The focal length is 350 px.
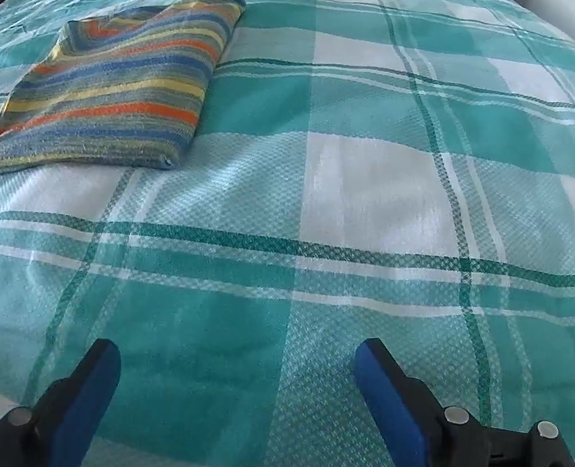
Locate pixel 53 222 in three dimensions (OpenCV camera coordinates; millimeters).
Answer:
(-121, -7, 154)

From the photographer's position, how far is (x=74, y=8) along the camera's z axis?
45.8 centimetres

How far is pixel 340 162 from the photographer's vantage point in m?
0.180

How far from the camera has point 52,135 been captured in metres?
0.193

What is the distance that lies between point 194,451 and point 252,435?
0.021 m

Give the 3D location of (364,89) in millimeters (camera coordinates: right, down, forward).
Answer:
(55, -99, 226)

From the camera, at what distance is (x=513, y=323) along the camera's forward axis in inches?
5.06

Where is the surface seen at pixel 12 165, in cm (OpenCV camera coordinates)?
(-18.9, -5.1, 18.8)

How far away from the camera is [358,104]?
21.4cm

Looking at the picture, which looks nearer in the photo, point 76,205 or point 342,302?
point 342,302

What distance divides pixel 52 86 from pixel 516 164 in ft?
1.158

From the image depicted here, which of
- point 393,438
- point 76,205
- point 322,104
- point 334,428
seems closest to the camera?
point 393,438

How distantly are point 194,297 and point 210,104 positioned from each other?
138mm

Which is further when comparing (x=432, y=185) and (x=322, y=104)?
(x=322, y=104)

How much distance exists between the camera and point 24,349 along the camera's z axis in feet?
0.378

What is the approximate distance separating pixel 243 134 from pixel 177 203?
60 millimetres

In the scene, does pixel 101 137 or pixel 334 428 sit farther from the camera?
pixel 101 137

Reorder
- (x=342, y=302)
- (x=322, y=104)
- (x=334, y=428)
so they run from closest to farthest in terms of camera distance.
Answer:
(x=334, y=428), (x=342, y=302), (x=322, y=104)

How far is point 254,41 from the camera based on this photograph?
274 millimetres

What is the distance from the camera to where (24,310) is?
126 millimetres

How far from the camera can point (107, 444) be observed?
98mm

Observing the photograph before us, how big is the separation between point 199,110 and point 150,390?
6.65 inches

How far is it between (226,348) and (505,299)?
123mm
